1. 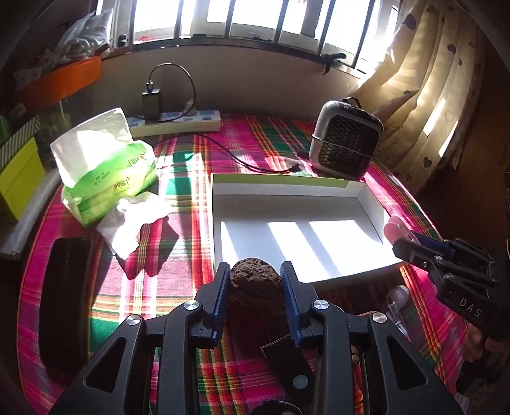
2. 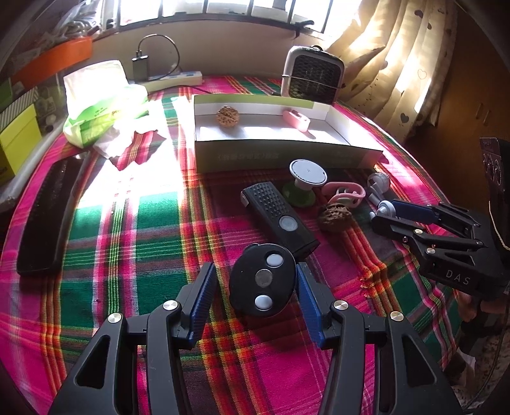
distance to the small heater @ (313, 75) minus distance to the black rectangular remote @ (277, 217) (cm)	16
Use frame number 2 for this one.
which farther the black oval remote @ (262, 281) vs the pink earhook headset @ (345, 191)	pink earhook headset
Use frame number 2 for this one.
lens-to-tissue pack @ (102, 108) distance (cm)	20
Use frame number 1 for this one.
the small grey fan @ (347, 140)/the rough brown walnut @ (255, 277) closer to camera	rough brown walnut
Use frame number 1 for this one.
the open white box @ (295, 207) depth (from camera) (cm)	26
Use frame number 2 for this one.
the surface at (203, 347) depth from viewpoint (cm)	10
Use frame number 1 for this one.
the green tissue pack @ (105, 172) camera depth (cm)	20
